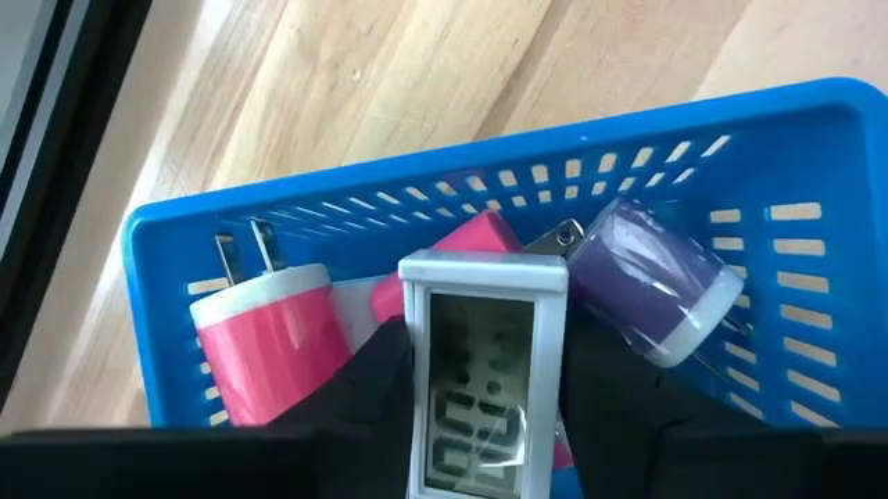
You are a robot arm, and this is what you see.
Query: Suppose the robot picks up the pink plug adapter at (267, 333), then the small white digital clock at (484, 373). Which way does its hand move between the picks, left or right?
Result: right
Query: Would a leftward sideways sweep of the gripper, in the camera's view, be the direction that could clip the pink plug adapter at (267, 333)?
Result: yes
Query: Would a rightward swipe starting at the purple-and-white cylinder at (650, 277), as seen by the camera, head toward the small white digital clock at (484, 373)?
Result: no
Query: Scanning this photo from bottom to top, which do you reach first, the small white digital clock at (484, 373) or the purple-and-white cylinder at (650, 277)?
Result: the small white digital clock
